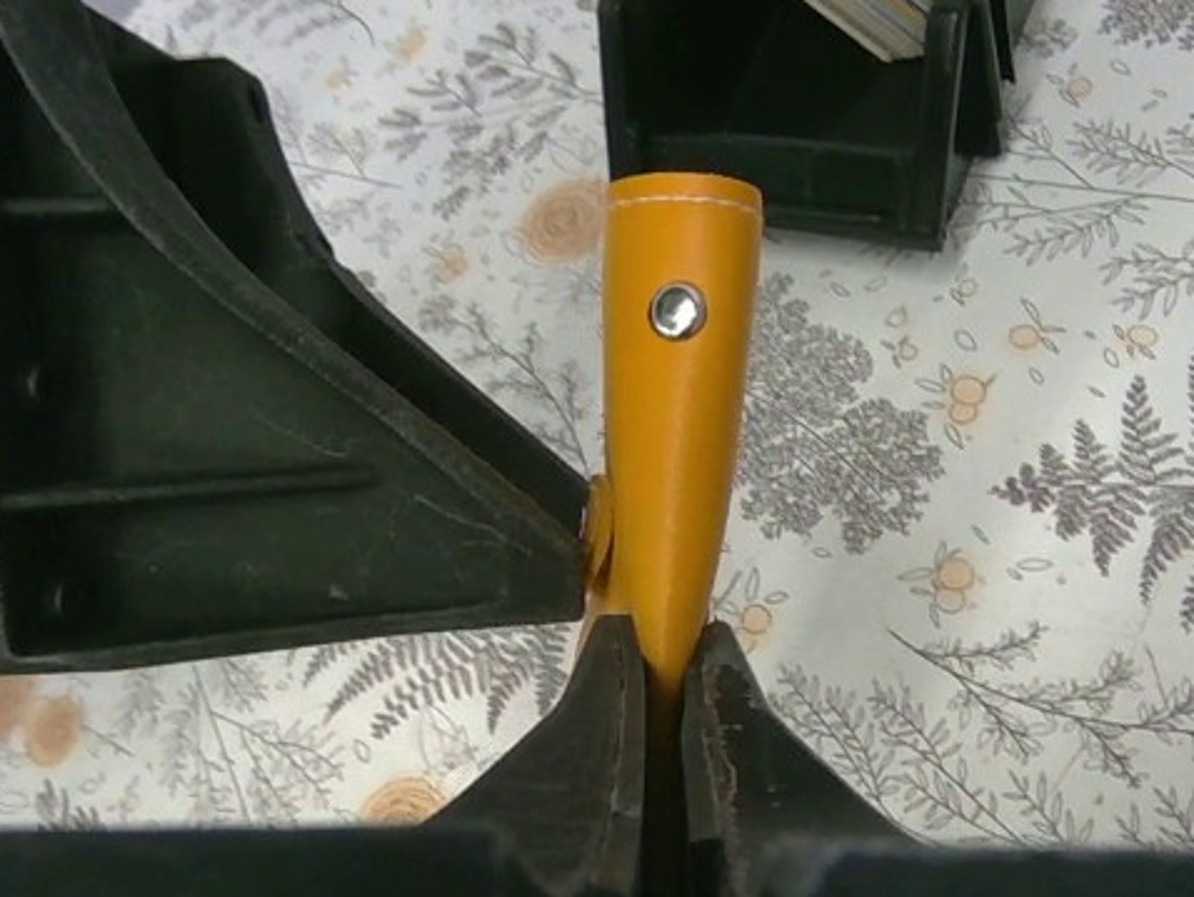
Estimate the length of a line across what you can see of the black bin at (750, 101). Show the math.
True size ≈ 13.0 cm
Edge pixels: (603, 76), (1012, 76)
Apparent size = 1012 - 603 = 409 px
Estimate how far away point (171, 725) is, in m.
0.399
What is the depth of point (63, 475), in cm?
15.2
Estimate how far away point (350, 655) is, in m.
0.382
